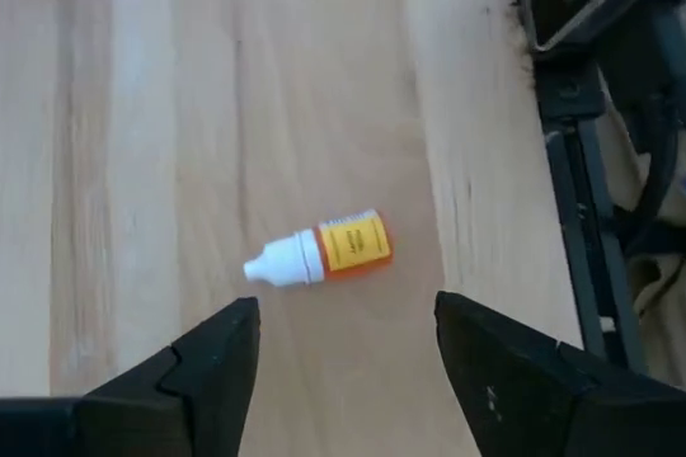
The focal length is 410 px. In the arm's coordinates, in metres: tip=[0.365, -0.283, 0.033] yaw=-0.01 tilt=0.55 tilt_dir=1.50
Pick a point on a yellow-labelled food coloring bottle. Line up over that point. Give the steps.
Yellow-labelled food coloring bottle: at (338, 249)
Going straight down, the gripper lands at: (334, 307)
Offset right in the picture ≈ 0.000 m
Offset up in the picture ≈ 0.018 m
Picture right, in the arm's axes = (cos(yaw), sin(yaw)) = (cos(-0.01), sin(-0.01)) = (1.000, -0.010)
Picture up, in the arm's axes = (-sin(yaw), cos(yaw)) = (0.010, 1.000)
Move = offset right × picture right + offset up × picture up = 0.000 × (1.000, -0.010) + 0.018 × (0.010, 1.000) = (0.000, 0.018) m
Goal = tip + move = (0.365, -0.283) + (0.000, 0.018) = (0.365, -0.265) m
Distance to move = √(0.000² + 0.018²) = 0.018 m
Lined up to begin with (within 0.02 m)? 0.018 < 0.02, so yes
